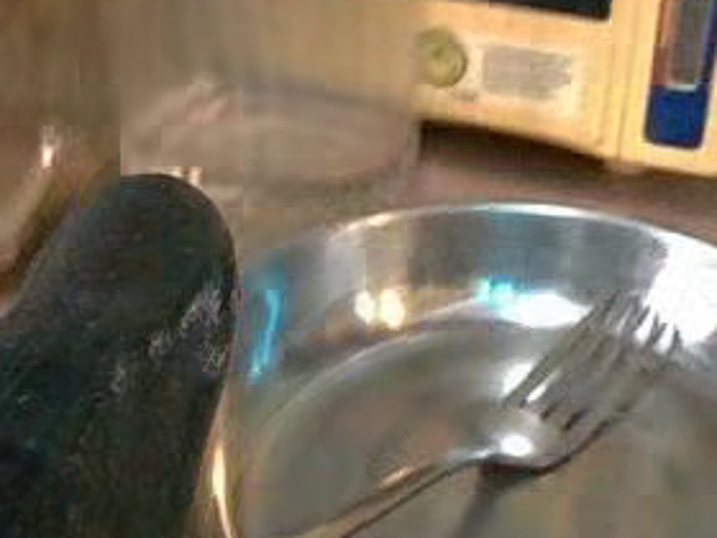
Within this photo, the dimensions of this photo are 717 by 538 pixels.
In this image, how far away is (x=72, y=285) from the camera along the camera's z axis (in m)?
0.084

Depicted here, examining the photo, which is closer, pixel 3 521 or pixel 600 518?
pixel 3 521

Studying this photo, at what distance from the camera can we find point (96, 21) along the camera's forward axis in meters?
0.273

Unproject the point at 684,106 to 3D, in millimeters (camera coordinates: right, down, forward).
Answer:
(98, -49, 299)

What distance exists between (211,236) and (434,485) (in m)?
0.141

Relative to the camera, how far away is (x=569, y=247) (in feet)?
0.866

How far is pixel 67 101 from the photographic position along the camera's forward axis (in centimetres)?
27.6

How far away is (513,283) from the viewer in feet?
0.861

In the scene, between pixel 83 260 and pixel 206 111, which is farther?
pixel 206 111

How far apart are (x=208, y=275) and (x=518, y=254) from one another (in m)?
0.181

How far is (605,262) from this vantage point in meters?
0.261

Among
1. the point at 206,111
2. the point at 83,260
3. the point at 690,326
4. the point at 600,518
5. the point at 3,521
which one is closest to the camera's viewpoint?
the point at 3,521

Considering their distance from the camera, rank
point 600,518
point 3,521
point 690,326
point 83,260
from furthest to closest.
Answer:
1. point 690,326
2. point 600,518
3. point 83,260
4. point 3,521

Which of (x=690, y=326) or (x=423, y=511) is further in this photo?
(x=690, y=326)

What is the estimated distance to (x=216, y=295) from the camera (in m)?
0.094

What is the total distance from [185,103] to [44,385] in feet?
0.731

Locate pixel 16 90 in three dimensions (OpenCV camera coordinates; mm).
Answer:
(-83, -44, 262)

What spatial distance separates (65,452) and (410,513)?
0.514 feet

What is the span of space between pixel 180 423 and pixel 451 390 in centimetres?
16.5

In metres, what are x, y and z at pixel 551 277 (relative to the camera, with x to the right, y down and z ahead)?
(0.050, 0.003, 0.262)

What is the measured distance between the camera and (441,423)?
23.9 cm

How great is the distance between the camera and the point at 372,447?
23.2 cm

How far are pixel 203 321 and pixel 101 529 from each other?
0.022 metres
